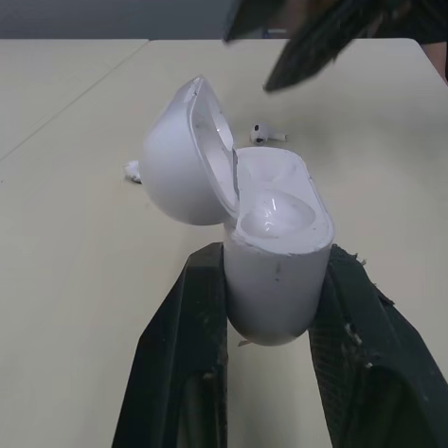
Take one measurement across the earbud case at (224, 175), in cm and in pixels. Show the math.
Actual size ~ 5.1 cm
Edge pixels: (174, 98), (314, 314)
Size in the image = sqrt((314 - 174)**2 + (314 - 98)**2) = 257 px
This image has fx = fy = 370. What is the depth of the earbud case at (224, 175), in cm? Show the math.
Depth = focal length * actual size / size in the image = 370 * 5.1 / 257 = 7.3 cm
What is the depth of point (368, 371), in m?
0.058
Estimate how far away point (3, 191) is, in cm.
26.2
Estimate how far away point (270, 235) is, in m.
0.067
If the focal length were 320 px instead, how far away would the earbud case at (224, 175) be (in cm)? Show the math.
Depth = focal length * actual size / size in the image = 320 * 5.1 / 257 = 6.4 cm
